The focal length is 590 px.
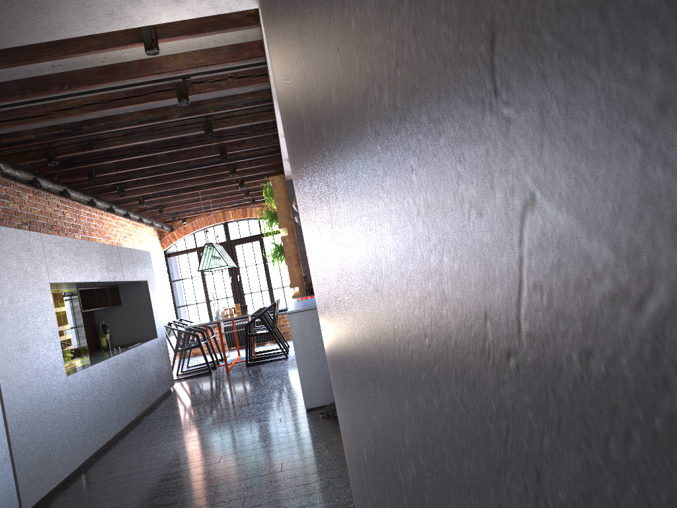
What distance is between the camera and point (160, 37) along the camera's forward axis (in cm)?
340

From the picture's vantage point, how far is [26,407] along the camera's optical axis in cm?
373

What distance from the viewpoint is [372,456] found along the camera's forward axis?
0.76m

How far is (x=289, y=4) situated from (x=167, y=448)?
441 cm

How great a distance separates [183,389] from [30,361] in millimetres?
3590

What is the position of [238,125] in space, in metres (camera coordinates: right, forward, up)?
(-0.94, 5.48, 1.24)

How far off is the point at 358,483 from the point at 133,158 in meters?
5.63

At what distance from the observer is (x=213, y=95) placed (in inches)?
193

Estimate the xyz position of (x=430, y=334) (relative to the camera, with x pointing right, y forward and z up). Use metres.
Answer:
(0.04, 0.24, -0.03)

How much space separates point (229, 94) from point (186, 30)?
153 centimetres

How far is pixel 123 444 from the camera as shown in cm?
493

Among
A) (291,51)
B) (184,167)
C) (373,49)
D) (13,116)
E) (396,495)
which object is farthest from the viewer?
(184,167)

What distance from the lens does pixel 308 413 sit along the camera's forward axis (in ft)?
15.7

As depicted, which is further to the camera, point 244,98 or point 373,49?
point 244,98

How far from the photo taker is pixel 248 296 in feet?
157

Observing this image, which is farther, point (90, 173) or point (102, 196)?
point (102, 196)

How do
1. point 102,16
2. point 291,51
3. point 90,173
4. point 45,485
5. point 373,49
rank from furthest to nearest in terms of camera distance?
point 90,173 > point 45,485 > point 102,16 > point 291,51 > point 373,49

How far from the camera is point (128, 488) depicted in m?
3.70

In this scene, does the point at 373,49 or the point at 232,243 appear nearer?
the point at 373,49

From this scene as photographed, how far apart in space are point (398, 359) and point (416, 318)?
9 cm

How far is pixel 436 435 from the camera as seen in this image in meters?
0.27

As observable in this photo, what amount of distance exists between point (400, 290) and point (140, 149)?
6079mm

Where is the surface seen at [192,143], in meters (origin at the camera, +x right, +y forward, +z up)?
(-1.49, 5.95, 1.16)
